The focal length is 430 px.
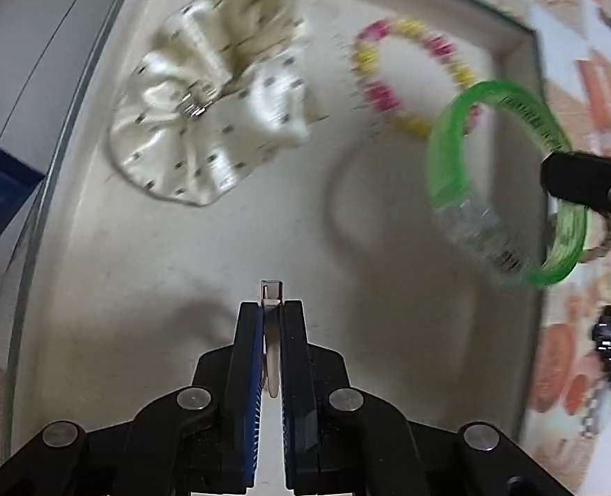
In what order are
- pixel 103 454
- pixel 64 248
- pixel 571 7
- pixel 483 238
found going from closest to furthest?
pixel 103 454
pixel 483 238
pixel 64 248
pixel 571 7

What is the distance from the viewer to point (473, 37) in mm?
217

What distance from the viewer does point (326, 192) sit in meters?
0.188

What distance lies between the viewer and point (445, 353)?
19.7 centimetres

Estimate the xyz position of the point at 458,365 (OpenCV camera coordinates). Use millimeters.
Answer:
(76, 59, 199)

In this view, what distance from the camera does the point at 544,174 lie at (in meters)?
0.152

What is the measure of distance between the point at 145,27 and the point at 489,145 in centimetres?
18.9

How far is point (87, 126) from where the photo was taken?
0.149 meters

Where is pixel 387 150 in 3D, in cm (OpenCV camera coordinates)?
(3.9, -4.5, 19.8)

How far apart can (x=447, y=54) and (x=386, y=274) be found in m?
0.128

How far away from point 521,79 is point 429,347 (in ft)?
0.508

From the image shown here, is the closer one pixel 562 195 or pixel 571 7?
pixel 562 195

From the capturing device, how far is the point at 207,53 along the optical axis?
0.159 metres

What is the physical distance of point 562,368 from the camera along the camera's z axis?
0.729 feet

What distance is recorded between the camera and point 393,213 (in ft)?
0.641

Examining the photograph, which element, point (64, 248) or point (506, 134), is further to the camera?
point (506, 134)

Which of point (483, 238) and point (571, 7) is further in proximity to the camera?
point (571, 7)

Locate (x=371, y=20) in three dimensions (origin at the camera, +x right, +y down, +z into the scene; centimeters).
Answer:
(3.7, -11.9, 20.4)

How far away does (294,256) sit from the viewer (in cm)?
18.2

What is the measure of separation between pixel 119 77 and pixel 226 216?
7.9 centimetres

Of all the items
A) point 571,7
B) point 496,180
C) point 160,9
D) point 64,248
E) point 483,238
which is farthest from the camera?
point 571,7

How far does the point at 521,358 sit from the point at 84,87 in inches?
8.67
